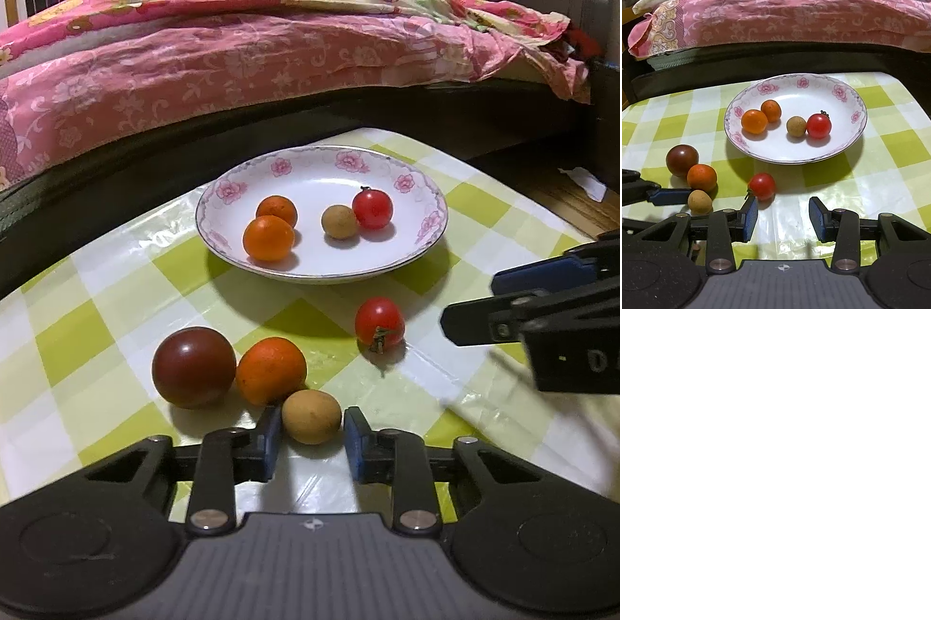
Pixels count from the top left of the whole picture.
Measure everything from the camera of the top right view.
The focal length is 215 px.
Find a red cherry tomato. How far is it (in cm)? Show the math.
Pixel: (762, 186)
Edges: (754, 174), (771, 198)
Size in pixels = √((771 - 754)² + (198 - 174)²) = 29 px
Actual size ≈ 2.9 cm
Depth = focal length × actual size / size in pixels = 215 × 2.9 / 29 = 21.5 cm
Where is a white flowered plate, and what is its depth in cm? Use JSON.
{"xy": [859, 130], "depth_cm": 22.7}
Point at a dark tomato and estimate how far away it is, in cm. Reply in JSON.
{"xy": [681, 159], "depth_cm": 22.1}
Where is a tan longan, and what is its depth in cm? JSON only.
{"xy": [700, 201], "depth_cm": 19.6}
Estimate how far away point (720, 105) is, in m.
0.339
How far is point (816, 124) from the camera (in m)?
0.247
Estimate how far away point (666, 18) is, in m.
0.309
